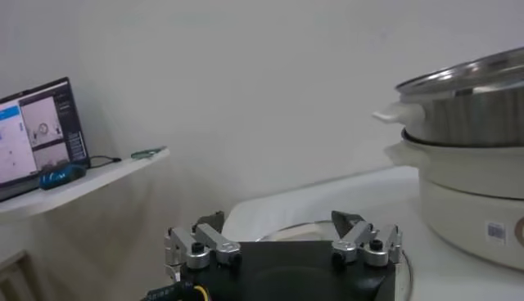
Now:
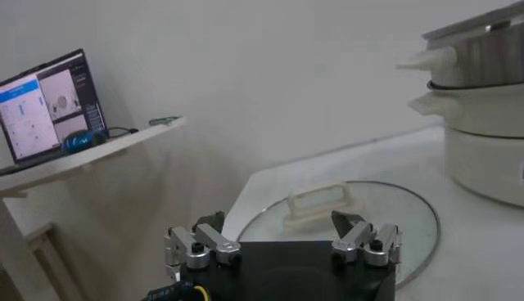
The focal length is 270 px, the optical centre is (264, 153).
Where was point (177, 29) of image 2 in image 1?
[164, 61]
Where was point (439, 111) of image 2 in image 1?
[411, 162]
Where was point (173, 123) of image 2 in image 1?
[155, 156]
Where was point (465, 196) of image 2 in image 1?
[439, 244]
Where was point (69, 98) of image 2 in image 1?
[50, 125]
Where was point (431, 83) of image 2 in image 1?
[405, 131]
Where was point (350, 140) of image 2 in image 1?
[333, 173]
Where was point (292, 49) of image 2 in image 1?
[277, 84]
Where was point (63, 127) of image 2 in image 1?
[43, 154]
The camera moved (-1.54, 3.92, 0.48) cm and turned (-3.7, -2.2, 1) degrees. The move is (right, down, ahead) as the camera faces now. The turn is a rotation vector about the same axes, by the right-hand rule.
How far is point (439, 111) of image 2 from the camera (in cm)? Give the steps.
Same point in image 1: (411, 162)
Lens distortion: small
With the camera's turn undone = (411, 162) rotated by (3.7, 2.2, -1) degrees = (425, 142)
Shift in y = 142 - 111 = 31 px
Pixels from centre = 142 - 153 = -11 px
Depth = (focal length × move down - pixels from centre × move ahead) / shift = (270 × 3.92 - (-11) × 0.48) / 31 = (1058.4 - (-5.28)) / 31 = 1063.68 / 31 = 34.3 cm
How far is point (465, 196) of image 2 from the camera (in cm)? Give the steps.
Same point in image 1: (439, 244)
Lens distortion: small
With the camera's turn undone = (439, 244) rotated by (3.7, 2.2, -1) degrees = (452, 224)
Shift in y = 224 - 196 = 28 px
Pixels from centre = 224 - 153 = 71 px
Depth = (focal length × move down - pixels from centre × move ahead) / shift = (270 × 3.92 - 71 × 0.48) / 28 = (1058.4 - 34.08) / 28 = 1024.32 / 28 = 36.6 cm
